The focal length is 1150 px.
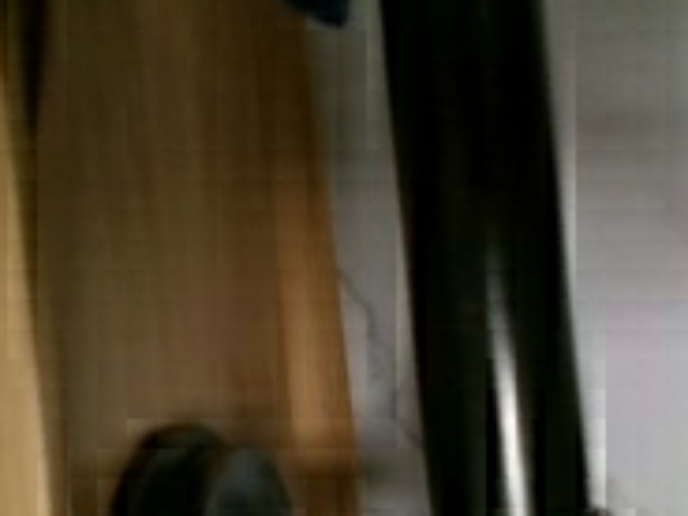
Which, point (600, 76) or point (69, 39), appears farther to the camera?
point (600, 76)

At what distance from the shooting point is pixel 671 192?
22.6 cm

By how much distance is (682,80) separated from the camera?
226 millimetres

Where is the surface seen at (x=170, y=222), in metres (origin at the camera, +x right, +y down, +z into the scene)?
(-0.025, -0.005, 0.170)

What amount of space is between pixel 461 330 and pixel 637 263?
3.65 inches

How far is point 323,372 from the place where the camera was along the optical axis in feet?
0.74

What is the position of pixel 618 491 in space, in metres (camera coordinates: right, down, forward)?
(0.055, 0.047, 0.227)

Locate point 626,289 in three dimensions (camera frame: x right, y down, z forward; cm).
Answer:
(5.6, 0.6, 22.8)

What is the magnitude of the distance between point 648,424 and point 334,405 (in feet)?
0.21

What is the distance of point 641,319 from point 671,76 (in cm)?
4.8

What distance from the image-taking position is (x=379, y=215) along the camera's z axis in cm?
23.6

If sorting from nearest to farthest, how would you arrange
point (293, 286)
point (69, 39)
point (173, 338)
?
point (69, 39), point (173, 338), point (293, 286)

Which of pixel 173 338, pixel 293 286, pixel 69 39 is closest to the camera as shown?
pixel 69 39

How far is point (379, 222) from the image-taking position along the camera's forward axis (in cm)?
23.6

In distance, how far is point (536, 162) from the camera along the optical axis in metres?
0.15

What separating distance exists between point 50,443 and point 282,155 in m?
0.11

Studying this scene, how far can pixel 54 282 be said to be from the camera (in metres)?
0.12

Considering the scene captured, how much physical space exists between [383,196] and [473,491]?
0.333 ft

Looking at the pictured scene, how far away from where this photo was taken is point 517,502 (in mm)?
143

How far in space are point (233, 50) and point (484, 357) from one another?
0.08 metres

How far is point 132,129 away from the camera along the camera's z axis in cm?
16.0

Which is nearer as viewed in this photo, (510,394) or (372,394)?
(510,394)
